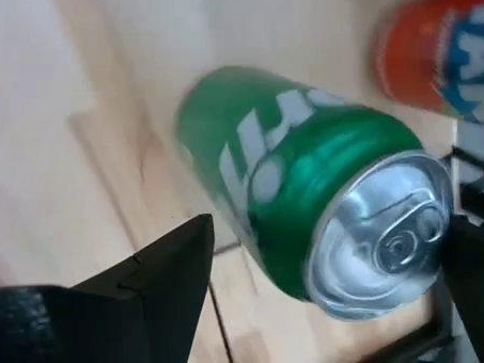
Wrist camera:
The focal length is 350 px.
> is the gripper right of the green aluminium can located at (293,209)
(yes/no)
Yes
